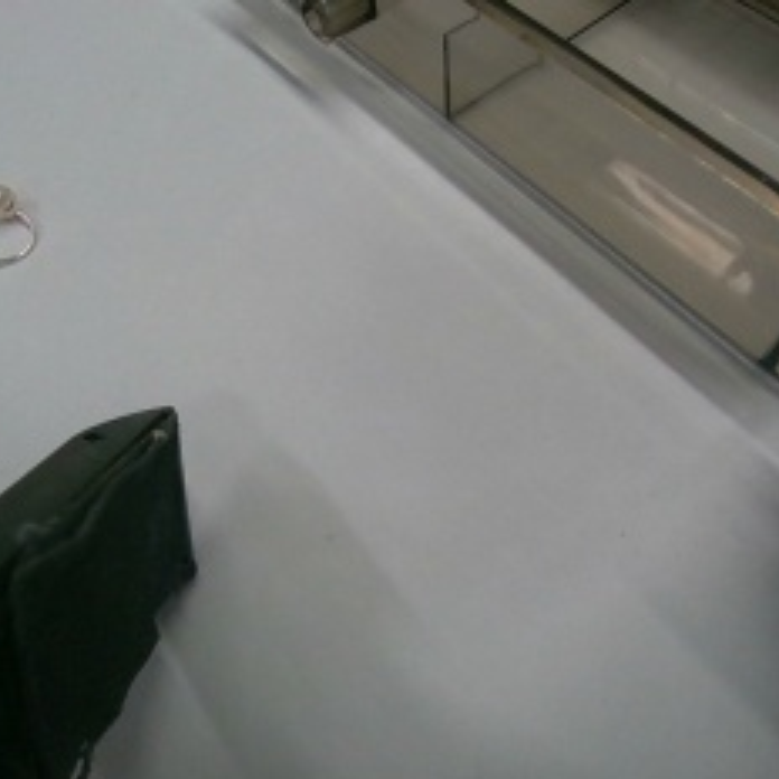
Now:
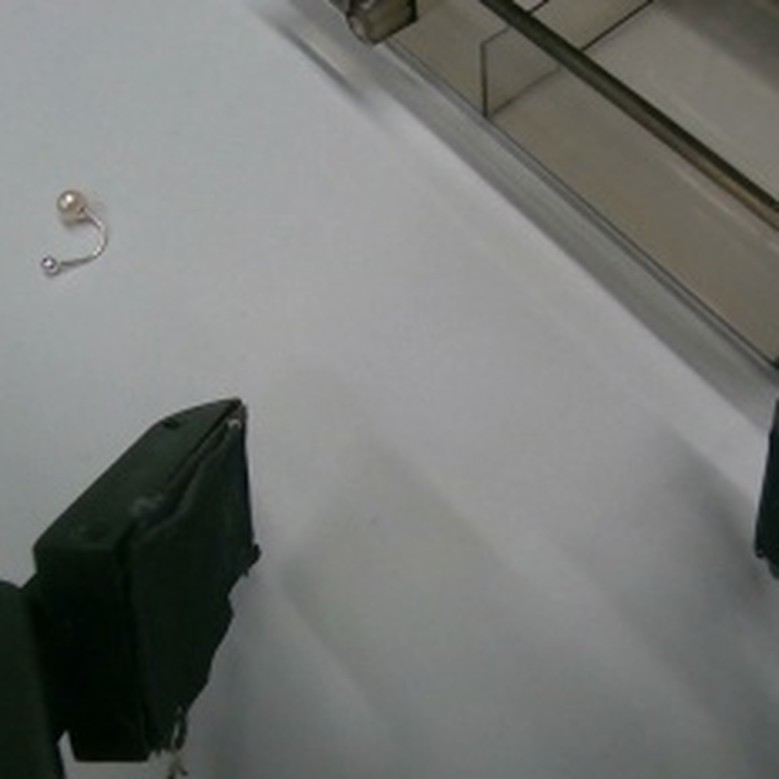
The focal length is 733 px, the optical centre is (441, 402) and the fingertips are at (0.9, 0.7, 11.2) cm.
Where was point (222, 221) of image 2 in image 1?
[165, 220]
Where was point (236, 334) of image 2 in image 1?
[177, 338]
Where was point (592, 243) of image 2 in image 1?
[563, 243]
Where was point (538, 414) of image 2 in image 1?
[511, 419]
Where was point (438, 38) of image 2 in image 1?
[397, 41]
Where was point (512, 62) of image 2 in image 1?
[474, 65]
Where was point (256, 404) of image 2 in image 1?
[196, 412]
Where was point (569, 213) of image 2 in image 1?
[538, 213]
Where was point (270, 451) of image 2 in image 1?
[208, 462]
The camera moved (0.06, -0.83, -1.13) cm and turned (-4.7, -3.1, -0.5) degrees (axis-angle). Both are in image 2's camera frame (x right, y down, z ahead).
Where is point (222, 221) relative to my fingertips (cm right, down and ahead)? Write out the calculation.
In image 1: (165, 220)
Lens distortion: small
With the camera's turn undone = (165, 220) rotated by (4.7, 3.1, 0.5) degrees = (205, 157)
Parallax in y = 157 − 221 = -64 px
Pixels from centre = 157 − 402 = -245 px
Depth = (focal length × move down − pixels from centre × move ahead) ÷ parallax = (733 × (-0.83) − (-245) × (-1.13)) ÷ (-64) = (-608.39 − 276.85) ÷ (-64) = -885.24 ÷ (-64) = 13.8 cm
Right of the camera = (x − centre x) × depth ÷ focal length = (222 − 441) × 13.8 ÷ 733 = -4.1 cm
Down from the camera = (y − centre y) × depth ÷ focal length = (221 − 402) × 13.8 ÷ 733 = -3.4 cm
From the fingertips = (right, down, depth) − fingertips = (-4.1, -3.4, 13.8) − (0.9, 0.7, 11.2) = (-5.0, -4.1, 2.6) cm
If I closed now, would that point be between the fingertips? no
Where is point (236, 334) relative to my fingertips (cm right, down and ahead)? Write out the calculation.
In image 1: (177, 338)
Lens distortion: small
With the camera's turn undone = (177, 338) rotated by (4.7, 3.1, 0.5) degrees = (219, 276)
Parallax in y = 276 − 334 = -58 px
Pixels from centre = 276 − 402 = -126 px
Depth = (focal length × move down − pixels from centre × move ahead) ÷ parallax = (733 × (-0.83) − (-126) × (-1.13)) ÷ (-58) = (-608.39 − 142.38) ÷ (-58) = -750.77 ÷ (-58) = 12.9 cm
Right of the camera = (x − centre x) × depth ÷ focal length = (236 − 441) × 12.9 ÷ 733 = -3.6 cm
Down from the camera = (y − centre y) × depth ÷ focal length = (334 − 402) × 12.9 ÷ 733 = -1.2 cm
From the fingertips = (right, down, depth) − fingertips = (-3.6, -1.2, 12.9) − (0.9, 0.7, 11.2) = (-4.5, -1.9, 1.7) cm
If I closed now, would that point be between the fingertips? no
